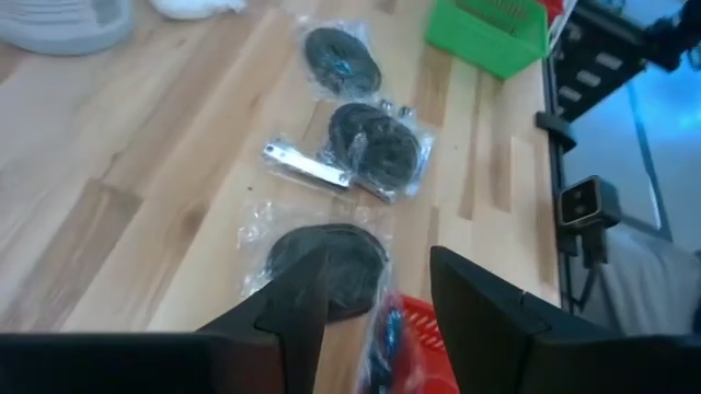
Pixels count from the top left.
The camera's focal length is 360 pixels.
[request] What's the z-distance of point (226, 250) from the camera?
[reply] I'd estimate 10.2 inches.
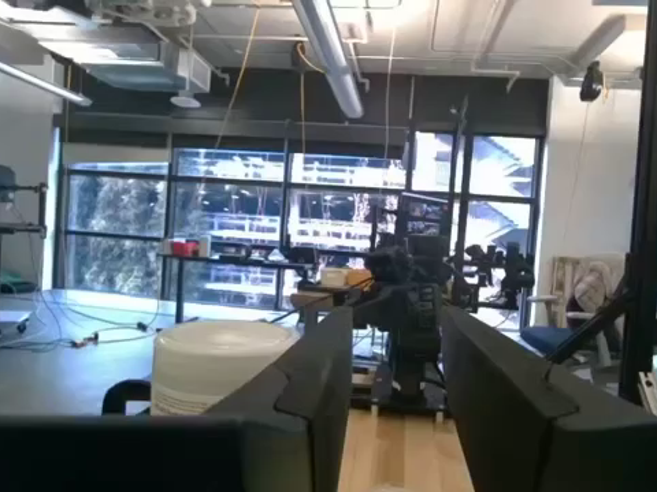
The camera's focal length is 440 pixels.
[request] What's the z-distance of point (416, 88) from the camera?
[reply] I'd estimate 182.1 inches.
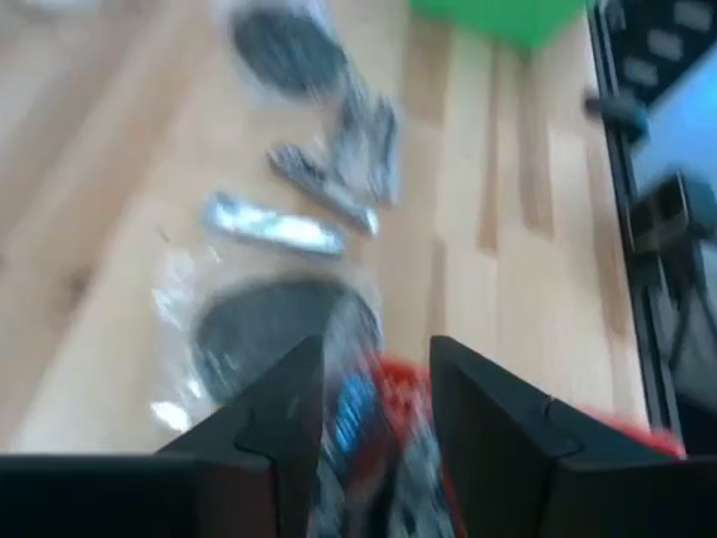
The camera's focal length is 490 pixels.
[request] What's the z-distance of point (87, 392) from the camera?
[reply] I'd estimate 8.6 inches.
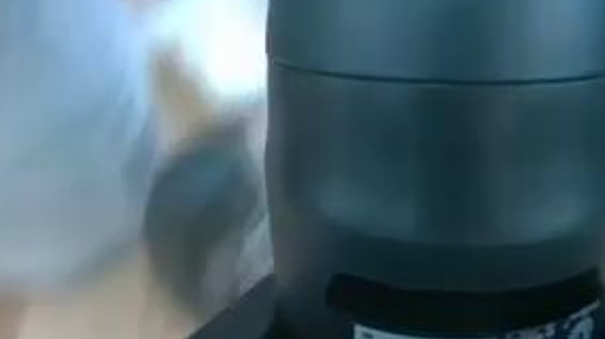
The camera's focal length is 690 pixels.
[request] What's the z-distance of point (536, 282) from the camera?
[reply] I'd estimate 2.8 inches.
